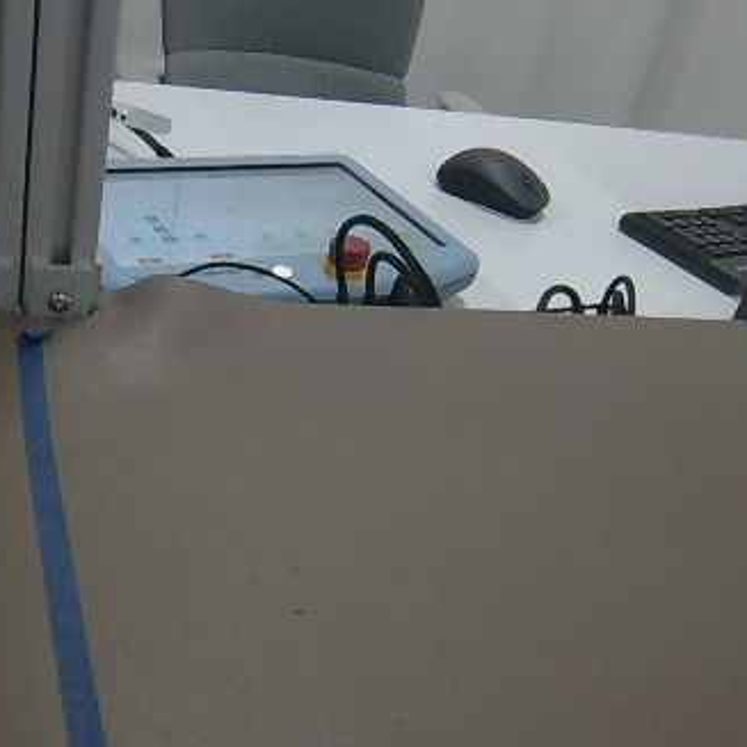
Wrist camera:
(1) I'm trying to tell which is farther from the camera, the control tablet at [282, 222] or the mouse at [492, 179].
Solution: It would be the mouse.
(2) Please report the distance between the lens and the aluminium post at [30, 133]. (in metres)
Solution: Approximately 0.424 m.
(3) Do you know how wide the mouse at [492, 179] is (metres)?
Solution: Close to 0.055 m.
